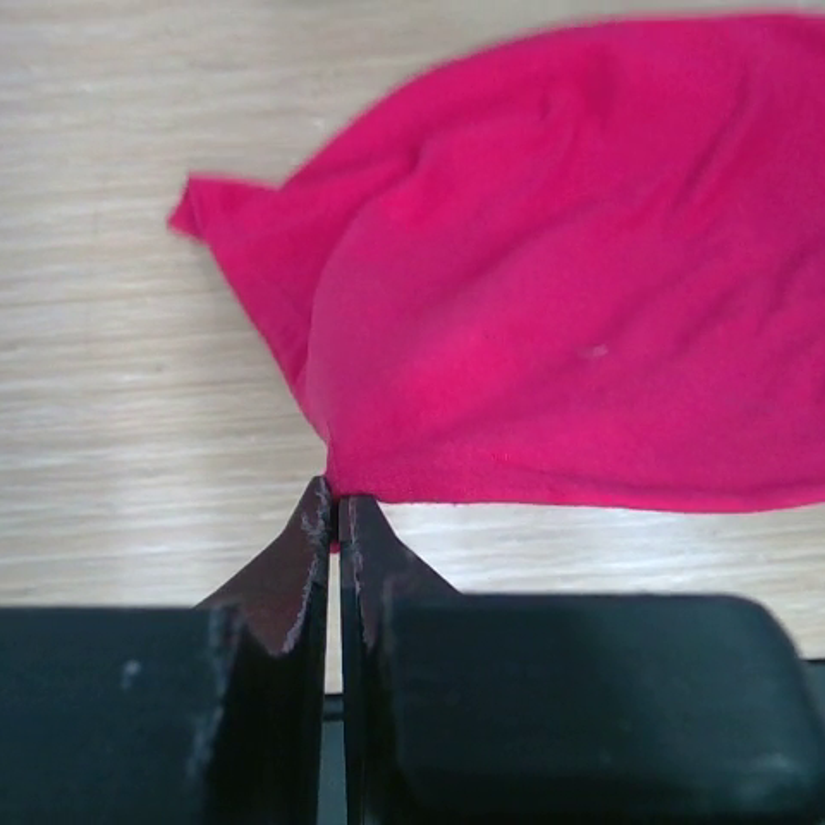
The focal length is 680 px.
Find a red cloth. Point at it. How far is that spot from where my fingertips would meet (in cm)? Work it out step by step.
Where the fingertips would meet: pixel (340, 499), depth ~ 14.9 cm
Red cloth: pixel (592, 270), depth ~ 43.4 cm
Forward = object depth - fingertip depth = 43.4 - 14.9 = 28.5 cm
Right of the fingertips ~ 15.6 cm
Down from the fingertips ~ -11.2 cm
Distance = sqrt(forward**2 + right**2 + down**2) = sqrt(28.5**2 + 15.6**2 + (-11.2)**2) = 34.4 cm
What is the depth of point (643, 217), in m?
0.436
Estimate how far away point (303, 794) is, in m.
0.074
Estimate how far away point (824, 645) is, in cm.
43.5
